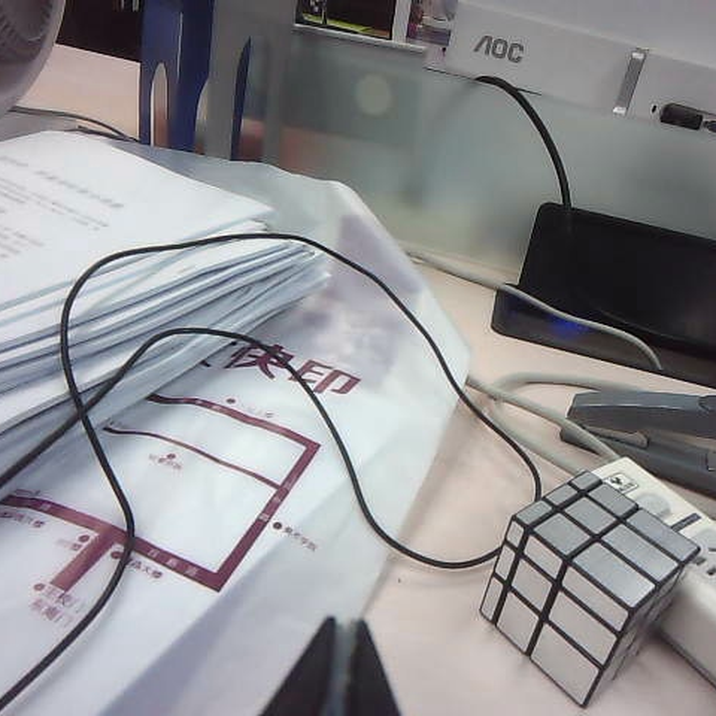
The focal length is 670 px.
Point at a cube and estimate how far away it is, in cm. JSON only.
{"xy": [588, 567], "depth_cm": 25.5}
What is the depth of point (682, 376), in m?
0.55
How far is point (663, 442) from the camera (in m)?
0.42
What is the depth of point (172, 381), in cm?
35.0
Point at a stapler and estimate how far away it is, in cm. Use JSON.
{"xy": [701, 443], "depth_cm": 40.7}
